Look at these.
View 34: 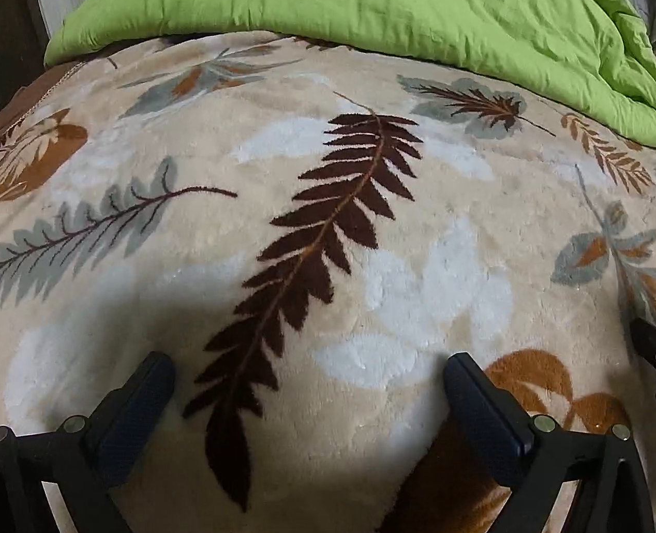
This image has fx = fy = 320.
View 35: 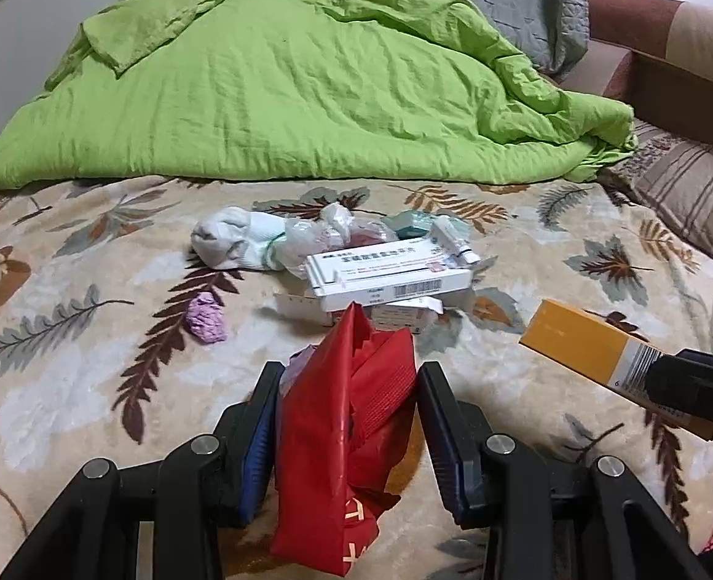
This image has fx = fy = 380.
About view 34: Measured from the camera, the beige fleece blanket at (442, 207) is 0.158 m away.
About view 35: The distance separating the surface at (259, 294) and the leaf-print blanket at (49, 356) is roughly 0.182 m.
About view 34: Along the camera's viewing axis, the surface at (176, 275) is 0.118 m out.
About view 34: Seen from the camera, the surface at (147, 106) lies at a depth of 0.200 m.
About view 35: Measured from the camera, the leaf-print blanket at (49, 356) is 0.211 m away.
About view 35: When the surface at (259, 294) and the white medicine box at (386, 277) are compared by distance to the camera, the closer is the white medicine box at (386, 277).
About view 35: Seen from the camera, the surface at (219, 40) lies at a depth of 0.482 m.
